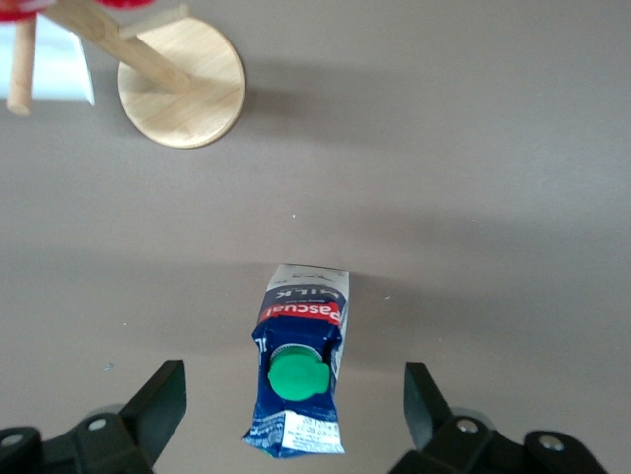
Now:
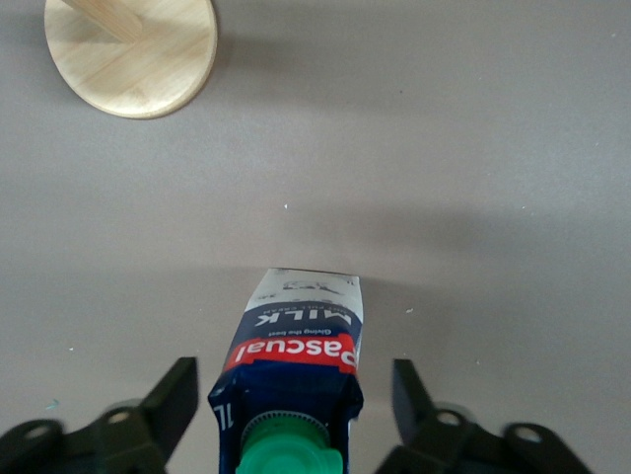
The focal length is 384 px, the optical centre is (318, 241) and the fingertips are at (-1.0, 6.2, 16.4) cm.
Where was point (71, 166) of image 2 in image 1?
[131, 183]
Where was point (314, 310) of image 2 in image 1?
[314, 289]
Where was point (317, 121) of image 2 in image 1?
[319, 153]
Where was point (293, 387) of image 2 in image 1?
[301, 330]
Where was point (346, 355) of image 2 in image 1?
[333, 314]
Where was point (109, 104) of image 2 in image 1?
[163, 138]
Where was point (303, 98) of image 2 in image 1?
[308, 135]
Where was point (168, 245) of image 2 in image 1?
[202, 244]
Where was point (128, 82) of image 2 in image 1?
[178, 122]
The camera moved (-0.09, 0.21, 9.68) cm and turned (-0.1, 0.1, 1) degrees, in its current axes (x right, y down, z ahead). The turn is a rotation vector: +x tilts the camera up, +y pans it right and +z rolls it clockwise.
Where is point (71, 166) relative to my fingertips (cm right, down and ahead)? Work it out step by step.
In image 1: (131, 183)
Lens distortion: small
Without the rotation = (131, 183) rotated by (0.1, -0.1, -1) degrees = (129, 186)
Shift in x = 129 - 71 = 58 px
Pixels from centre = 129 - 318 = -189 px
Depth = (focal length * move right - pixels from centre * move ahead) / shift = (384 * (-0.09) - (-189) * 9.68) / 58 = (-34.56 - (-1829.52)) / 58 = 1794.96 / 58 = 30.9 cm
Right of the camera ≈ -20.1 cm
Down from the camera ≈ -6.1 cm
From the fingertips = (right, down, depth) - fingertips = (-20.1, -6.1, 30.9) - (-1.0, 6.2, 16.4) = (-19.1, -12.3, 14.5) cm
If I closed now, would that point be between the fingertips? no
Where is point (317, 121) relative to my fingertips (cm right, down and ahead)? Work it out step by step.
In image 1: (319, 153)
Lens distortion: small
Without the rotation = (319, 153) rotated by (0.1, -0.1, -1) degrees = (317, 152)
Shift in y = 152 - 121 = 31 px
Pixels from centre = 152 - 241 = -89 px
Depth = (focal length * move down - pixels from centre * move ahead) / shift = (384 * 0.21 - (-89) * 9.68) / 31 = (80.64 - (-861.52)) / 31 = 942.16 / 31 = 30.4 cm
Right of the camera = (x - centre x) * depth / focal length = (317 - 318) * 30.4 / 384 = -0.1 cm
Down from the camera = (y - centre y) * depth / focal length = (121 - 241) * 30.4 / 384 = -9.5 cm
From the fingertips = (right, down, depth) - fingertips = (-0.1, -9.5, 30.4) - (-1.0, 6.2, 16.4) = (0.9, -15.7, 14.0) cm
If I closed now, would that point be between the fingertips? no
